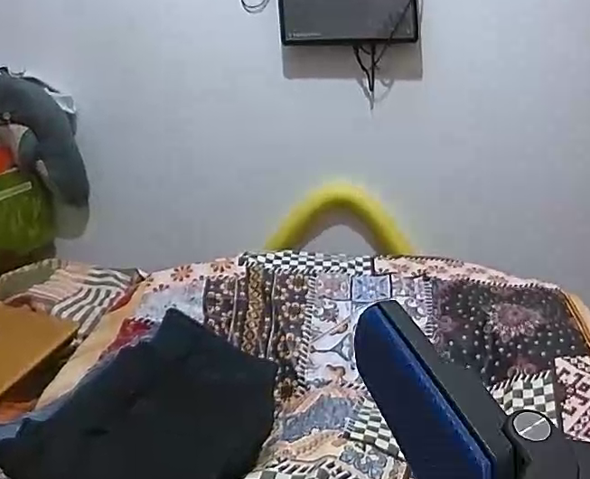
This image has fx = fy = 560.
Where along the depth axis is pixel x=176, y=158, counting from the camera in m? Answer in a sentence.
The camera is 1.8 m from pixel x=176, y=158.

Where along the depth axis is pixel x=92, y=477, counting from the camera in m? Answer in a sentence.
The camera is 0.5 m from pixel x=92, y=477.

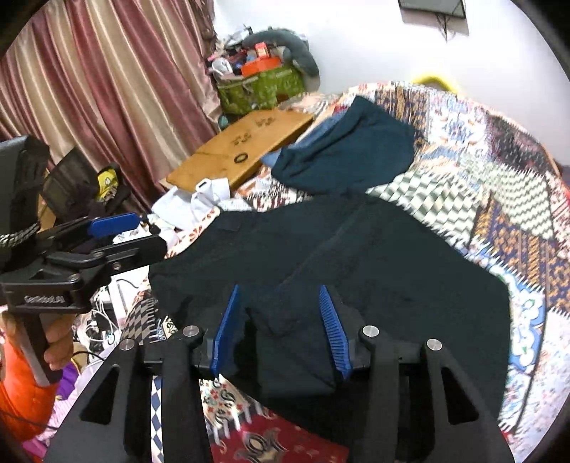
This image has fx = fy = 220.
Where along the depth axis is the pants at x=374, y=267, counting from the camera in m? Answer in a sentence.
The camera is 0.2 m from the pants at x=374, y=267.

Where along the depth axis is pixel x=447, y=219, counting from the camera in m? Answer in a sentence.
The camera is 0.2 m from pixel x=447, y=219.

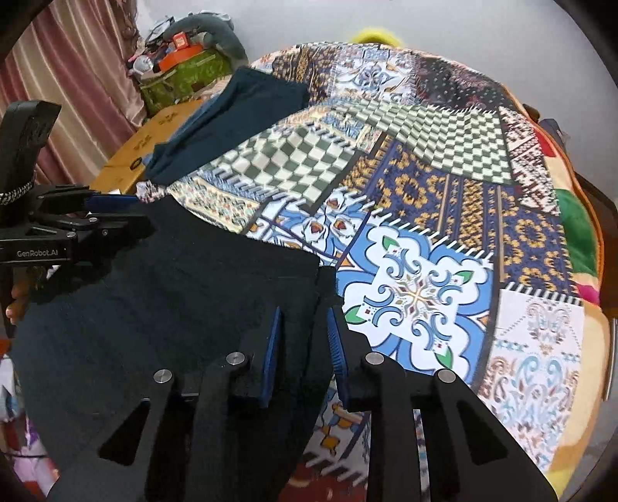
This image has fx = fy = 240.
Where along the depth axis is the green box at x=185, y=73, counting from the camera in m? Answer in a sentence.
The camera is 1.0 m from the green box at x=185, y=73.

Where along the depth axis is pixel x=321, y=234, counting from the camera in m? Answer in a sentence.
The camera is 0.2 m from pixel x=321, y=234.

